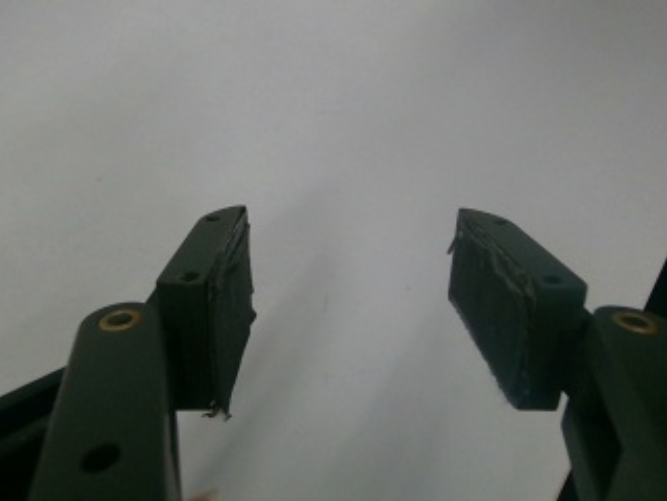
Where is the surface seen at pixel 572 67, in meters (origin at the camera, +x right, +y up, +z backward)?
(0.113, 0.086, -0.215)

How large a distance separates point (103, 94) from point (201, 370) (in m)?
0.134

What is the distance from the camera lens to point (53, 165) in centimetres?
15.6

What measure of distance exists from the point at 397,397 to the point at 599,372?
0.091 meters

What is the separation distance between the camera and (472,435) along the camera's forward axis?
0.506ft

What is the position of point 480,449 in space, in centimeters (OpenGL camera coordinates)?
(5.0, -6.7, -15.3)

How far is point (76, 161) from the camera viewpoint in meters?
0.158

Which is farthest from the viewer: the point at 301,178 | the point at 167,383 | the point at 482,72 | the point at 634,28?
the point at 634,28

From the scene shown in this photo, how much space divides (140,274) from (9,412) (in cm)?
8.5

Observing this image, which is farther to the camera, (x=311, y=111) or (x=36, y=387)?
(x=311, y=111)

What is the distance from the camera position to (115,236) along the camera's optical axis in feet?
0.499

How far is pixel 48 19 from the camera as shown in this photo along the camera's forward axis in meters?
0.173

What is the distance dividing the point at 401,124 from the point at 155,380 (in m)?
0.152

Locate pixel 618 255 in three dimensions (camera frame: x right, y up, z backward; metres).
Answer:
(0.117, -0.002, -0.188)

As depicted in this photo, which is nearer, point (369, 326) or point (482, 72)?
point (369, 326)

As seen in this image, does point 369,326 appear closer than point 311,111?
Yes

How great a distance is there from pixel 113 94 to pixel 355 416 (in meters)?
0.146

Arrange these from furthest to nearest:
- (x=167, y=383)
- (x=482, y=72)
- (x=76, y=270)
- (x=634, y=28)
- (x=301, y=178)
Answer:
(x=634, y=28)
(x=482, y=72)
(x=301, y=178)
(x=76, y=270)
(x=167, y=383)

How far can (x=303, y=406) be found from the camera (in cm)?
14.7

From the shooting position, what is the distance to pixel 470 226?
0.352 feet

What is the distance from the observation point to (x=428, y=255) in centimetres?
17.2

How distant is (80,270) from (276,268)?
2.54 inches

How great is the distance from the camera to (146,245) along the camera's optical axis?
0.153 meters
